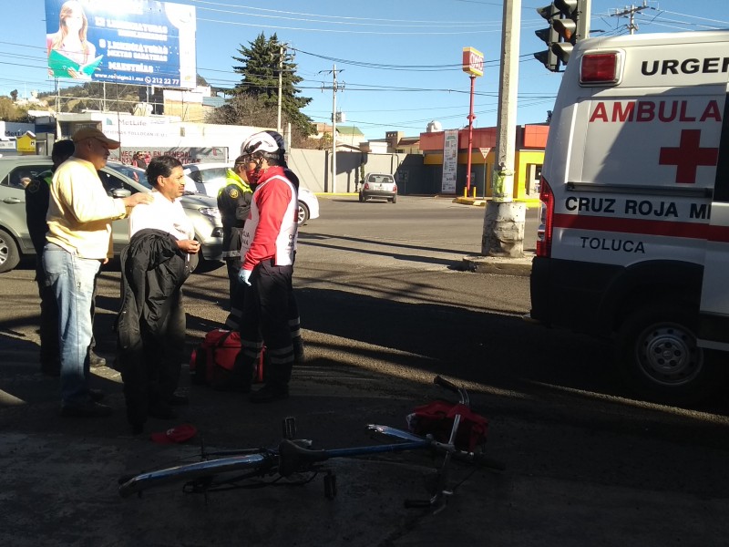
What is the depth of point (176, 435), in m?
4.31
